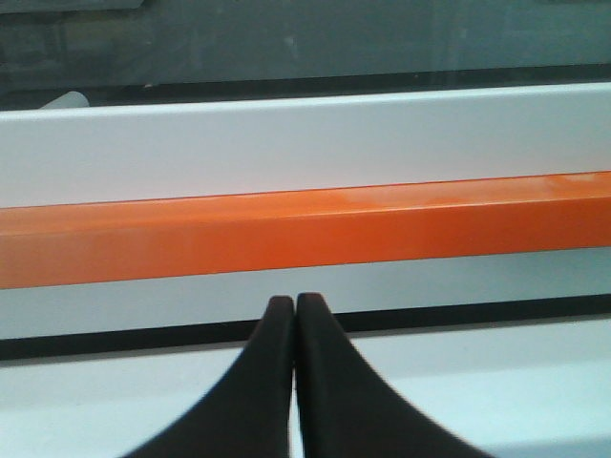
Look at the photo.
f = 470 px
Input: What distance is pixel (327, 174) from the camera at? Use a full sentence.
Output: Pixel (327, 174) lies at roughly 7.4in from the camera.
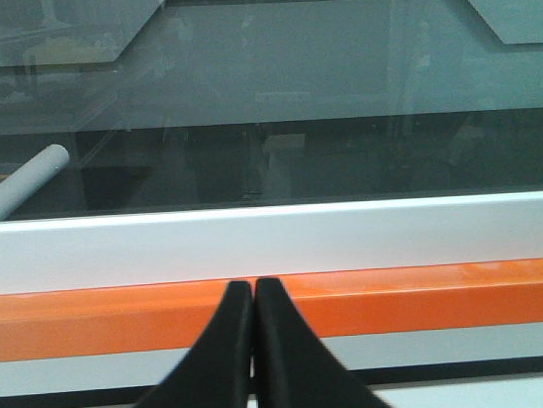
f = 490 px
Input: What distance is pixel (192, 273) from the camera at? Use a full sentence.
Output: Pixel (192, 273) lies at roughly 9.8in from the camera.
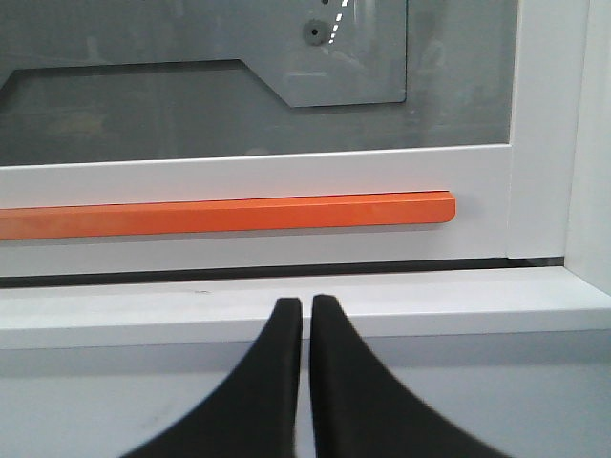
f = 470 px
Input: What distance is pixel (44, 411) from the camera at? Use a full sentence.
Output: Pixel (44, 411) lies at roughly 16.2in from the camera.
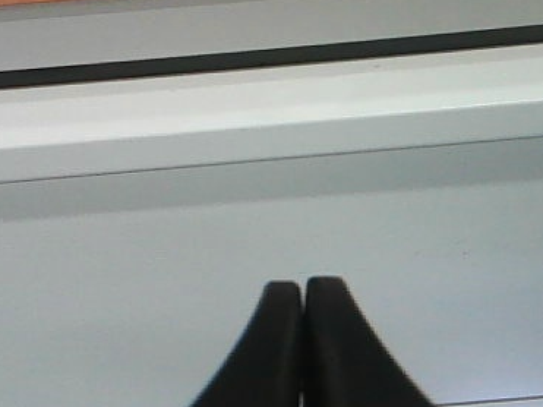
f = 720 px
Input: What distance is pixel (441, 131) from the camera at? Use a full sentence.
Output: Pixel (441, 131) lies at roughly 14.1in from the camera.
